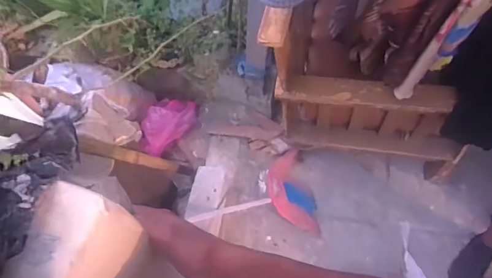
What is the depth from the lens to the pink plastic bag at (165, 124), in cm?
153.9
